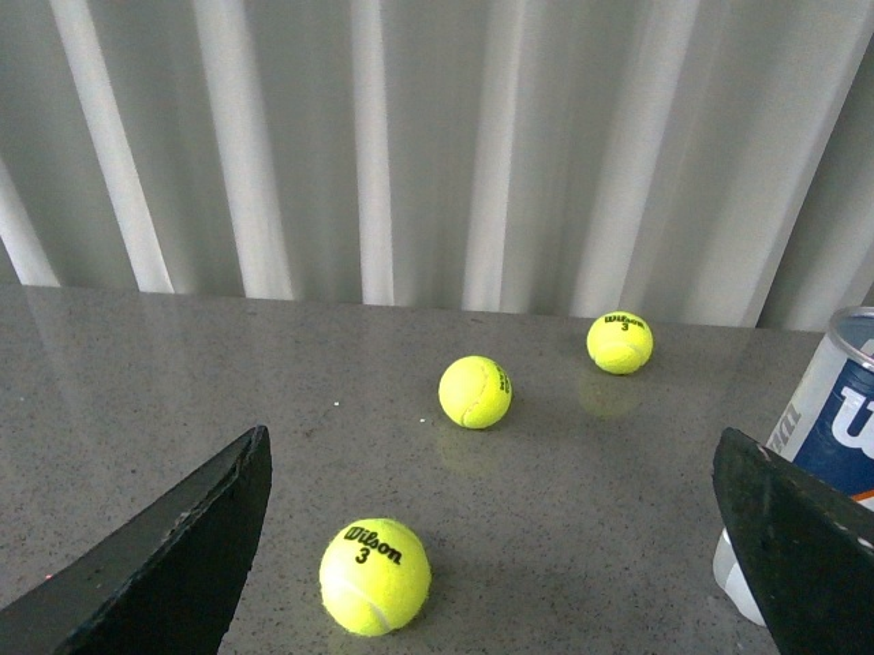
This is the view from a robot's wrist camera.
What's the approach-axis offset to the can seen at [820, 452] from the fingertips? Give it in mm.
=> Around 140 millimetres forward.
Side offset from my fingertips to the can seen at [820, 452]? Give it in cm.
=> About 19.5 centimetres to the right.
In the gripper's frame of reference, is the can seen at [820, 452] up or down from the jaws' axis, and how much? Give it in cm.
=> Shift 12.8 centimetres down.
